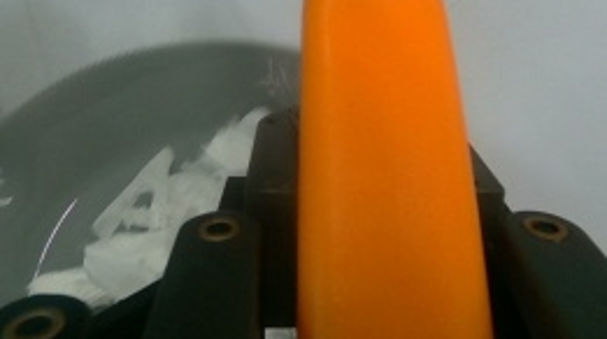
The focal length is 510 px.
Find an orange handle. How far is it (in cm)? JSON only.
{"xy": [394, 337], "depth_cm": 6.3}
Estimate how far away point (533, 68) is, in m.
0.197
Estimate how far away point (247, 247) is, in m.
0.070
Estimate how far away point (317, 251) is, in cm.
7.1
